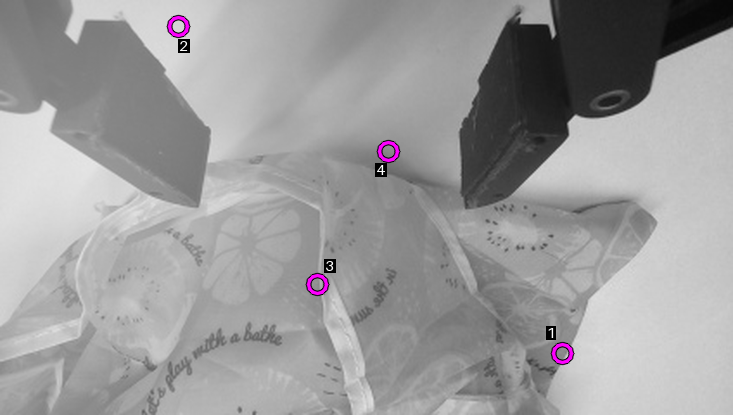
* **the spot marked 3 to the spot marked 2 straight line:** 10.1 centimeters
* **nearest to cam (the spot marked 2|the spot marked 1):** The spot marked 2
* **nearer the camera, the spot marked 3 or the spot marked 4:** The spot marked 3
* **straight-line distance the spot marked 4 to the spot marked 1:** 14.7 centimeters
